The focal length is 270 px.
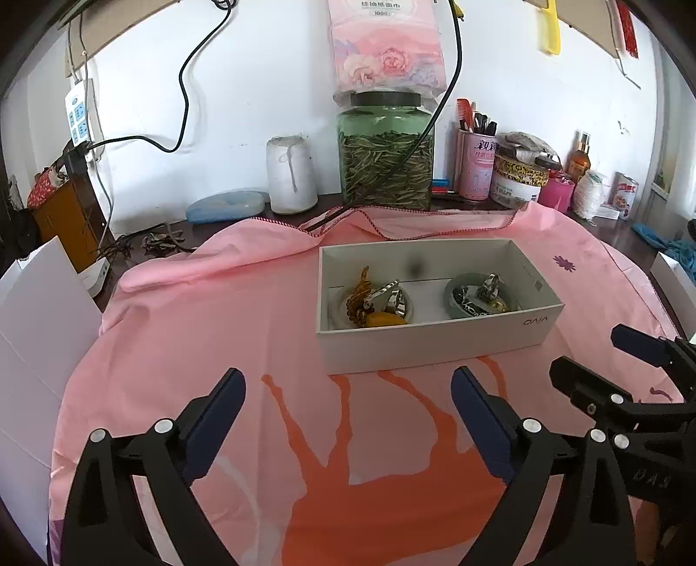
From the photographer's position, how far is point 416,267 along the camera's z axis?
0.780ft

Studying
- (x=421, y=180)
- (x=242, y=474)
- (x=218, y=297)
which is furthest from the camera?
(x=421, y=180)

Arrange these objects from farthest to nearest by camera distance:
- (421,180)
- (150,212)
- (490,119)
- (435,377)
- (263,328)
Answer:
(150,212)
(490,119)
(421,180)
(263,328)
(435,377)

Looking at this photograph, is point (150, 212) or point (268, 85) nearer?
point (268, 85)

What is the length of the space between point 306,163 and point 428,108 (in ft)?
0.619

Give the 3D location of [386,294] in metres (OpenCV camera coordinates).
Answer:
(0.029, -0.001, 0.202)

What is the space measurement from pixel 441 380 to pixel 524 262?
0.133m

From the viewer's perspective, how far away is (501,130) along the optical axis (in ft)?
1.180

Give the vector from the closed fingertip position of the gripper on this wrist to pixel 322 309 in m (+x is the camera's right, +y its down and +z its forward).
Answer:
(-0.017, -0.025, 0.049)

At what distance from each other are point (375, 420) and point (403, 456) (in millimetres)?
30

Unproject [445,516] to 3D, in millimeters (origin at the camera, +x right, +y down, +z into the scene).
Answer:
(54, 124, 105)

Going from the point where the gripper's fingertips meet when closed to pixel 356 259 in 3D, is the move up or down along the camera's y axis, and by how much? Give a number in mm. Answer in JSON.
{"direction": "up", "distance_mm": 66}

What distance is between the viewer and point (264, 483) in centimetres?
12.5

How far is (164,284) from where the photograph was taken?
0.257m

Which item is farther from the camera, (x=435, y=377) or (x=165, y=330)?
(x=165, y=330)

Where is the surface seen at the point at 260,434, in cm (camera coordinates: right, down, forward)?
(-5.7, 9.0, 15.0)

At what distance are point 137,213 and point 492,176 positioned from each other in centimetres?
69.0

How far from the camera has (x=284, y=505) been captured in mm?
116

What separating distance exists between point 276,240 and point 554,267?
330 mm

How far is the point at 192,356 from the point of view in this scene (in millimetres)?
198

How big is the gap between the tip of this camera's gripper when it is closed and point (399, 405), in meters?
0.060

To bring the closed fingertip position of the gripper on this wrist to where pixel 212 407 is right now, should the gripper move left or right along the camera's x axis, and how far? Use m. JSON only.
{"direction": "left", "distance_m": 0.047}

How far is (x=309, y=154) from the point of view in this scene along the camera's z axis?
35.7 centimetres

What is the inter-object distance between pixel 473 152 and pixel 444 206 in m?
0.105

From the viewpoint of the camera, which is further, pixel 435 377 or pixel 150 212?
pixel 150 212

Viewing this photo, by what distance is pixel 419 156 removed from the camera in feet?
0.907

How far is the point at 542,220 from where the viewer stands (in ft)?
1.048
